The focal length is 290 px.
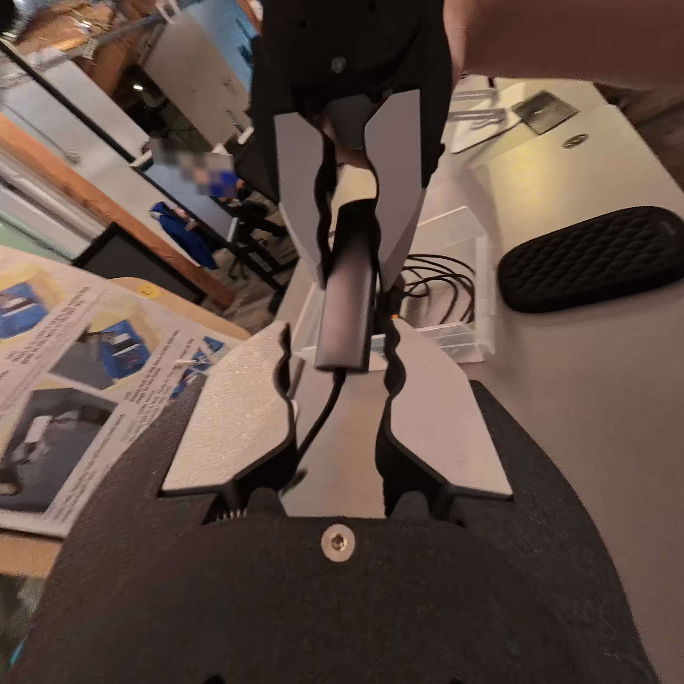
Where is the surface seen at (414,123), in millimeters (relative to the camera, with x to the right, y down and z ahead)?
(33, -101, 133)

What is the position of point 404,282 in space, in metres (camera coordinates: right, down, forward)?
(0.115, -0.110, 0.527)

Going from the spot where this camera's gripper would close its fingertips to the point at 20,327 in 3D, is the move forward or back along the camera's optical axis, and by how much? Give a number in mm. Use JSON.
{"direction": "forward", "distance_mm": 195}

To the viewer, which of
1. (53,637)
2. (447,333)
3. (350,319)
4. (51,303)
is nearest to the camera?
(53,637)

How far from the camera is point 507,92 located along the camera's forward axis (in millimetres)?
787

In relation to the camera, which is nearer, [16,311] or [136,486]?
[136,486]

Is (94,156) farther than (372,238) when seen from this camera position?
Yes

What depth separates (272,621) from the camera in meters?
0.041

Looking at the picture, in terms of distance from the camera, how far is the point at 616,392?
0.280m

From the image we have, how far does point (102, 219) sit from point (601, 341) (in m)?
3.297

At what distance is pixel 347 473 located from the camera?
399mm

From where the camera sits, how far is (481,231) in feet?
1.414

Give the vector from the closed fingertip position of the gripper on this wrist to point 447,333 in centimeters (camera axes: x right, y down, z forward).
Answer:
(12.3, -0.1, 18.6)

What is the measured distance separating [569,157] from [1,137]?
330.3cm

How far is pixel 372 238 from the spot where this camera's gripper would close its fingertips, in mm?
59

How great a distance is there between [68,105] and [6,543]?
6.606ft

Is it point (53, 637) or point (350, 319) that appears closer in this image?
point (53, 637)

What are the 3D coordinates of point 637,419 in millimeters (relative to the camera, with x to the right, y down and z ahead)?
(268, 70, 260)

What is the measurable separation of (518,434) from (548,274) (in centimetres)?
38.3

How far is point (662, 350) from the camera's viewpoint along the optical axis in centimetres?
27.7

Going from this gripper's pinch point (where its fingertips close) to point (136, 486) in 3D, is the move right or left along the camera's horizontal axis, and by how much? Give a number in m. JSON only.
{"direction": "left", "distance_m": 0.043}

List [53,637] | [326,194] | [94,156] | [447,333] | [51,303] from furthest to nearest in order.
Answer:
[94,156] → [51,303] → [447,333] → [326,194] → [53,637]

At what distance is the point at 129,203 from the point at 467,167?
529.0 centimetres

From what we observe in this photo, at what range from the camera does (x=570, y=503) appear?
60mm

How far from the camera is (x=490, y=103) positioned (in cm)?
80.0

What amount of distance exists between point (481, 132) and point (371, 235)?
0.839 metres

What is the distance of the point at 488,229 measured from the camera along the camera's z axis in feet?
1.656
